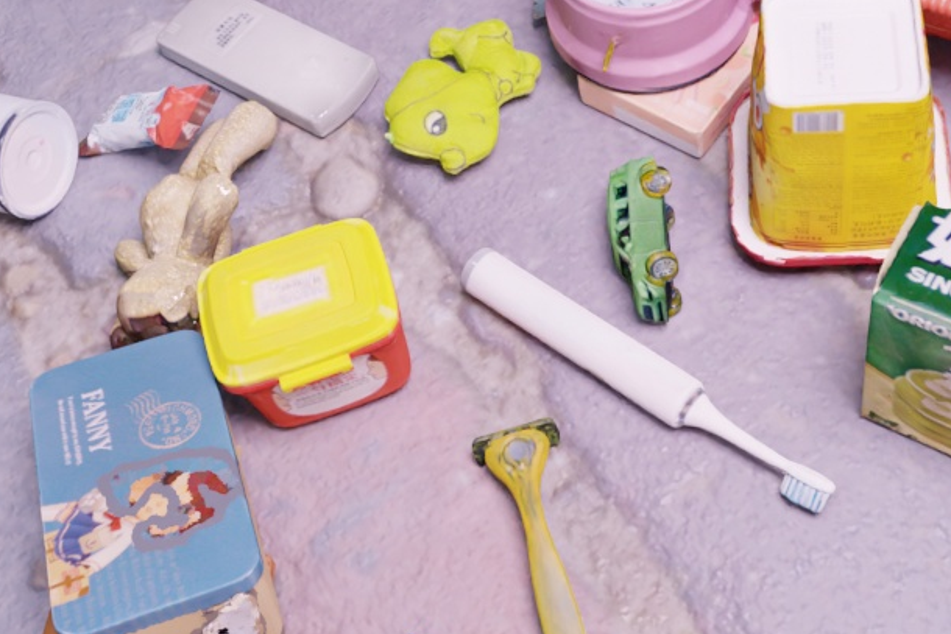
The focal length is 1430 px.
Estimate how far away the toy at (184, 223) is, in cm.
76.6
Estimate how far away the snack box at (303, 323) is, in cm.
70.4
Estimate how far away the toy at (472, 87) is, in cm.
81.1
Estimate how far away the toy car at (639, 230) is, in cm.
73.8
